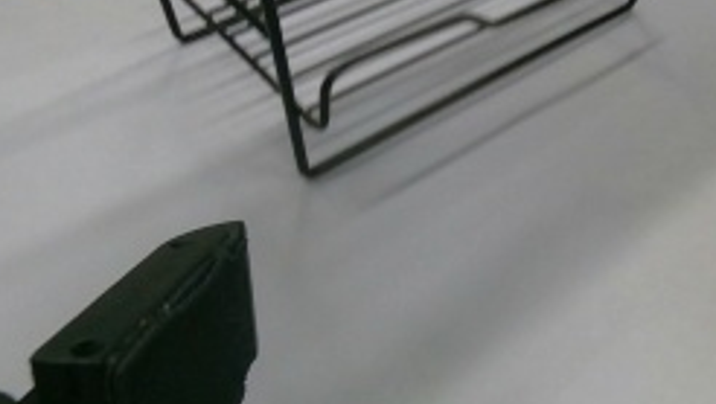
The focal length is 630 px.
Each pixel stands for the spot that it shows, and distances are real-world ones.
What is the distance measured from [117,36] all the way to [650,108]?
0.244m

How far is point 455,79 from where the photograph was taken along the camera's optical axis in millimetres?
281

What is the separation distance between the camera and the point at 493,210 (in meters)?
0.232

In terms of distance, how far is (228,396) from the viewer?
8.6 cm

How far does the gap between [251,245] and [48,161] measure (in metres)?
0.092

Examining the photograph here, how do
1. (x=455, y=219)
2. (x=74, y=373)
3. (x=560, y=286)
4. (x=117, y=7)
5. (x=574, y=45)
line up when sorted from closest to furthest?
(x=74, y=373), (x=560, y=286), (x=455, y=219), (x=574, y=45), (x=117, y=7)

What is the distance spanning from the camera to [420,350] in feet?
0.648

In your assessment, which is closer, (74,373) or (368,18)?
(74,373)

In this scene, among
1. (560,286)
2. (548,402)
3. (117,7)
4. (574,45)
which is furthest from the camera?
(117,7)

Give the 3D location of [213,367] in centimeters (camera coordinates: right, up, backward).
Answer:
(-1.8, -2.1, -8.3)

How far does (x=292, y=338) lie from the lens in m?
0.203

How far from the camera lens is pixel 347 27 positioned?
30.9 centimetres

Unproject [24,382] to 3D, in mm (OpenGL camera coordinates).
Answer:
(-98, -54, -200)

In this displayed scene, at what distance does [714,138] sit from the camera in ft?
0.822

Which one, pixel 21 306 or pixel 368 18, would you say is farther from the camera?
pixel 368 18

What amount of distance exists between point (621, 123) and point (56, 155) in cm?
22.8

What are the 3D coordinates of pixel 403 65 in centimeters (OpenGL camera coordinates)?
(2.1, 6.2, -28.8)

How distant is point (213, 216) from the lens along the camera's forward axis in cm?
23.7

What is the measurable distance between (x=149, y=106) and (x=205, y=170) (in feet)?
0.153

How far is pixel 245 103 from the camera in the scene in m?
0.276

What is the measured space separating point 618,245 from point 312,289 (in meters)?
0.109

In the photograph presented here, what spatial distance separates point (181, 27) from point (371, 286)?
171 mm
